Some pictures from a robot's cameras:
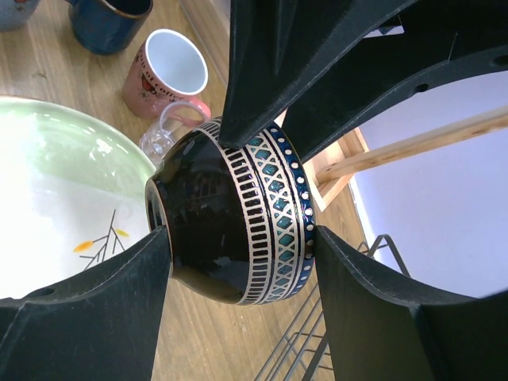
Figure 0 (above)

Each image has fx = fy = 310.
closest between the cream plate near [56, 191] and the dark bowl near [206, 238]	the dark bowl
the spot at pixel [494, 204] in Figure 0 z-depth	51.8cm
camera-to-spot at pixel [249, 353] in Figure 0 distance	38.8cm
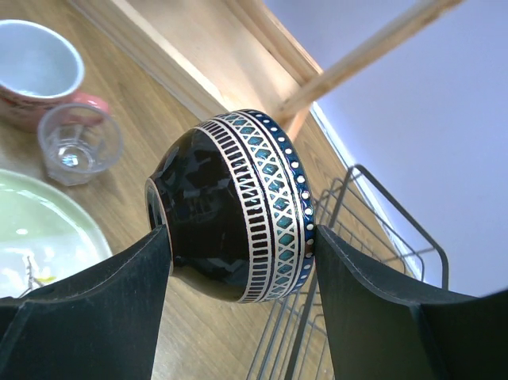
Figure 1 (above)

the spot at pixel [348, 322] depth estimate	9.1cm
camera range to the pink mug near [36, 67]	28.3cm
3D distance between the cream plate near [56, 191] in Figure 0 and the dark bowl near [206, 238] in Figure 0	18.0cm
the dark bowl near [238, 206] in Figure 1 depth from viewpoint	13.3cm
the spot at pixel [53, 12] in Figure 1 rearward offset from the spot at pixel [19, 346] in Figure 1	29.7cm
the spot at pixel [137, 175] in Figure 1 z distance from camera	35.6cm
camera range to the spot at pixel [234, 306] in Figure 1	38.2cm
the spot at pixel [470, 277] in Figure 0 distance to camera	55.8cm
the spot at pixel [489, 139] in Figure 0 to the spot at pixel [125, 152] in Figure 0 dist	55.5cm
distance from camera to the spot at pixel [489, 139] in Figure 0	51.0cm
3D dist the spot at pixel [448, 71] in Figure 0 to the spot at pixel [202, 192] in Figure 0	12.2cm
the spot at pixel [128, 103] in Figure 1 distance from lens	37.6cm
